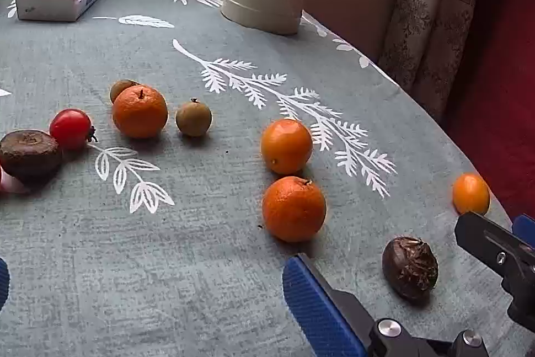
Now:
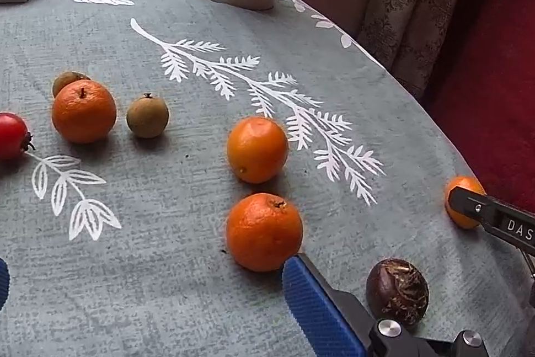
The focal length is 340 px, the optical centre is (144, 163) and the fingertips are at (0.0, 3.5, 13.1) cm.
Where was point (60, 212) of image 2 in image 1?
[121, 191]
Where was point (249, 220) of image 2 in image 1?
[281, 195]
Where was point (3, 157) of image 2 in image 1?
[69, 146]
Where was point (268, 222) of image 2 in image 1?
[297, 196]
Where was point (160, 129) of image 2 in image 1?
[204, 130]
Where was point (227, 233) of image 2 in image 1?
[263, 208]
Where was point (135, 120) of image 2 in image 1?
[183, 120]
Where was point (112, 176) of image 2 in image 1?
[165, 165]
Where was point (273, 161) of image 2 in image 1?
[300, 155]
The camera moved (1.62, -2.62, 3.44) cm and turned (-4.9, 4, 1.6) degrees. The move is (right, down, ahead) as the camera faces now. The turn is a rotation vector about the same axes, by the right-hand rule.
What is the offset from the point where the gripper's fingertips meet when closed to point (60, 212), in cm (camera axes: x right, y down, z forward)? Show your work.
In image 1: (121, 191)
Lens distortion: small
With the camera's turn undone = (121, 191) rotated by (4.9, -4, -1.6) degrees = (98, 163)
Disparity in y = 163 − 212 = -49 px
Pixels from centre = 163 − 163 = 0 px
Depth = (focal length × move down − pixels from centre × move ahead) / disparity = (340 × (-2.62) − 0 × 3.44) / (-49) = (-890.8 − 0) / (-49) = -890.8 / (-49) = 18.2 cm
Right of the camera = (x − centre x) × depth / focal length = (60 − 144) × 18.2 / 340 = -4.5 cm
Down from the camera = (y − centre y) × depth / focal length = (212 − 163) × 18.2 / 340 = 2.6 cm
From the fingertips = (right, down, depth) − fingertips = (-4.5, 2.6, 18.2) − (0.0, 3.5, 13.1) = (-4.5, -0.9, 5.1) cm
Is that point where the fingertips would close? no
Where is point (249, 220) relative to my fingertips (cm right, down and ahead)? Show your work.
In image 1: (281, 195)
Lens distortion: small
With the camera's turn undone = (281, 195) rotated by (4.9, -4, -1.6) degrees = (254, 162)
Disparity in y = 162 − 220 = -58 px
Pixels from centre = 162 − 163 = -1 px
Depth = (focal length × move down − pixels from centre × move ahead) / disparity = (340 × (-2.62) − (-1) × 3.44) / (-58) = (-890.8 − (-3.44)) / (-58) = -887.36 / (-58) = 15.3 cm
Right of the camera ≈ 4.9 cm
Down from the camera ≈ 2.7 cm
From the fingertips = (right, down, depth) − fingertips = (4.9, 2.7, 15.3) − (0.0, 3.5, 13.1) = (4.9, -0.8, 2.2) cm
Is that point where the fingertips would close? no
